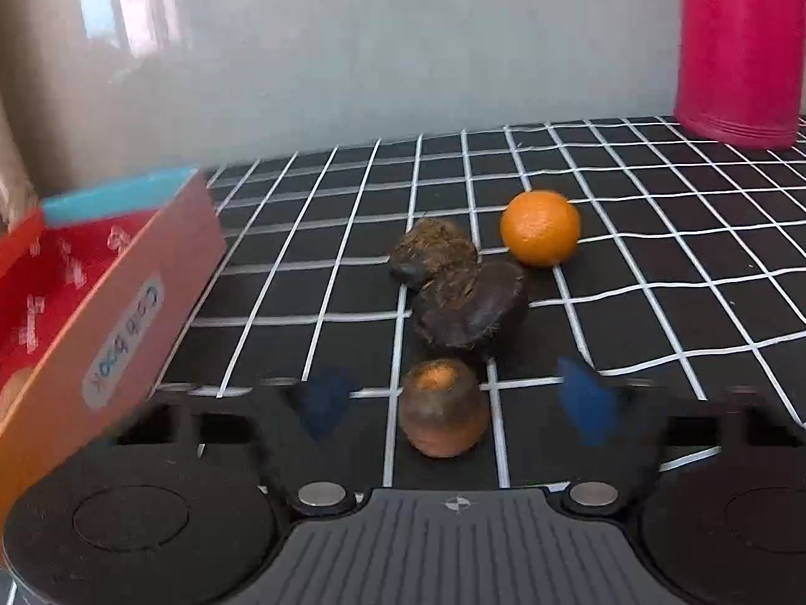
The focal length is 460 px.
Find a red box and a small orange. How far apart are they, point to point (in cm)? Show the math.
Red box: at (117, 317), depth ≈ 15.8 cm
Small orange: at (540, 227), depth ≈ 22.2 cm
Gap across the image ≈ 19.2 cm
Depth gap = 22.2 − 15.8 = 6.4 cm
Straight-line distance = √(gap across the image² + depth gap²) = √(19.2² + 6.4²) = 20.2 cm
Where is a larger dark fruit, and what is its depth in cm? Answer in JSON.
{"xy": [471, 310], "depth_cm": 17.5}
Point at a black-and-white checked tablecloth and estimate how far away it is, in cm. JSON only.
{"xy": [707, 291], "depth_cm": 20.9}
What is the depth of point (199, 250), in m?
0.24
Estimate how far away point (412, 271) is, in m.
0.22
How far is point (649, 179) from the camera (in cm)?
31.6
